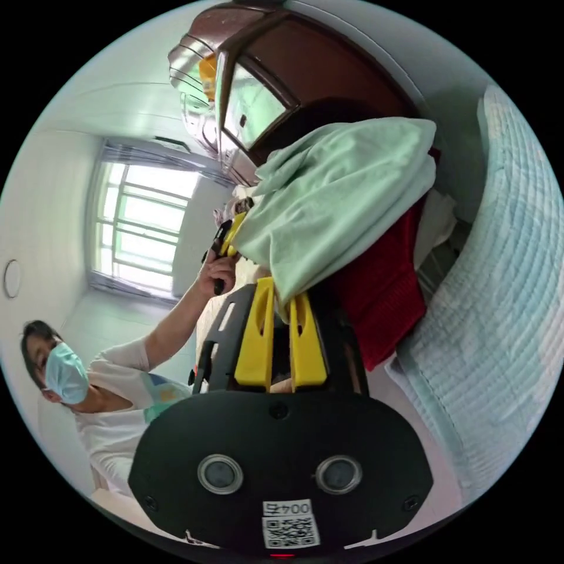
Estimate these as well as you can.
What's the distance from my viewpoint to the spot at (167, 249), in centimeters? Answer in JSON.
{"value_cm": 284.4}

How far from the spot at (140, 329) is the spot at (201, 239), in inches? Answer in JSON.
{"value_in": 88.0}

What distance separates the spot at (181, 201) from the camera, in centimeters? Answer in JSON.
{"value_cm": 252.2}

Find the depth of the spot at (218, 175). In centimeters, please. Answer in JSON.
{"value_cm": 240.6}

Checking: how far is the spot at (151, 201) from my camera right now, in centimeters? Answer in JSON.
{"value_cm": 230.1}

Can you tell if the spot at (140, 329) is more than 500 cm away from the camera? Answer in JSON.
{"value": false}

